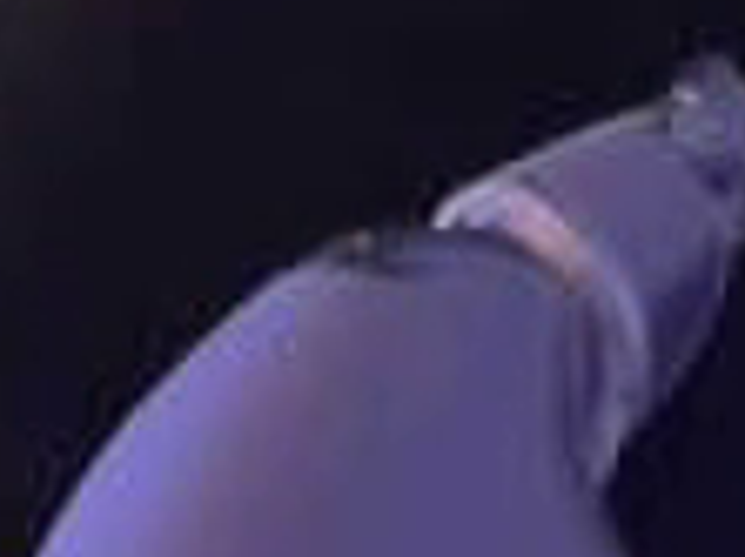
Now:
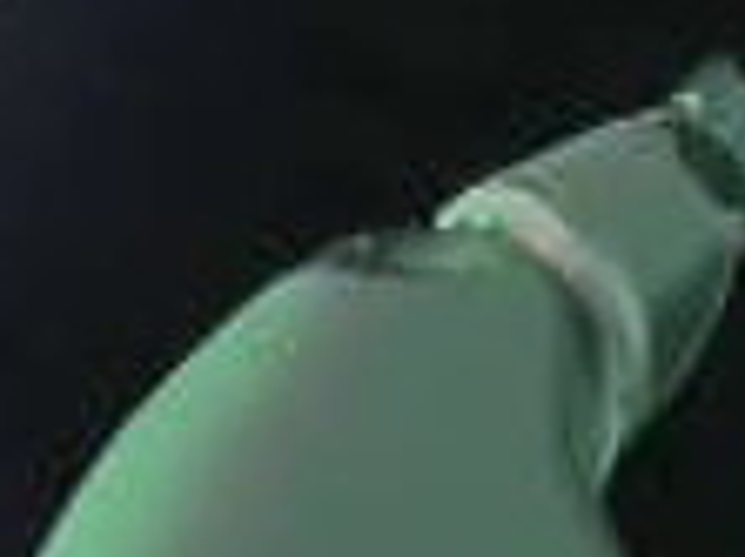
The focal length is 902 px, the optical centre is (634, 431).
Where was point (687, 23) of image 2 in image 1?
[692, 16]
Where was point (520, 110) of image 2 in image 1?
[524, 103]
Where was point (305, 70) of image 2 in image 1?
[317, 45]
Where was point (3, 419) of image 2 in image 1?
[15, 386]
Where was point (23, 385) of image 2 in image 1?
[35, 353]
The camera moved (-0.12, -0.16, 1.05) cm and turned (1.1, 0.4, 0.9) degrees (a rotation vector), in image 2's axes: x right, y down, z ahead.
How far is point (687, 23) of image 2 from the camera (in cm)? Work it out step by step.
Same point in image 1: (692, 16)
Lens distortion: too large to triangulate
Estimated depth ≈ 74.3 cm
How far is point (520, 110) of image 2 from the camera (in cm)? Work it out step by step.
Same point in image 1: (524, 103)
Lens distortion: too large to triangulate
Estimated depth ≈ 75.5 cm
